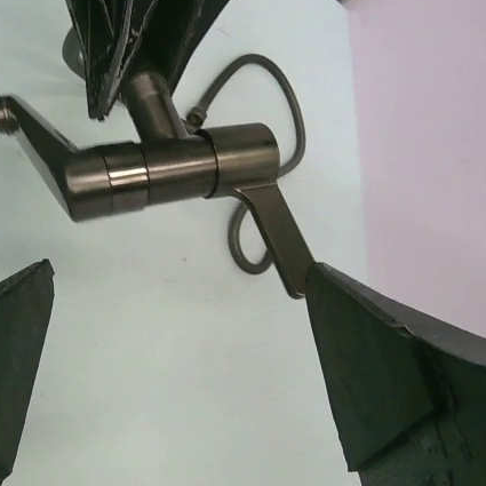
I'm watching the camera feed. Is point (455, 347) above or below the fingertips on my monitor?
Below.
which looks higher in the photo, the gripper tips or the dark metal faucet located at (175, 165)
The dark metal faucet located at (175, 165).
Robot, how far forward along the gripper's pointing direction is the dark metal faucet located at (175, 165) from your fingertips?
About 33 millimeters.
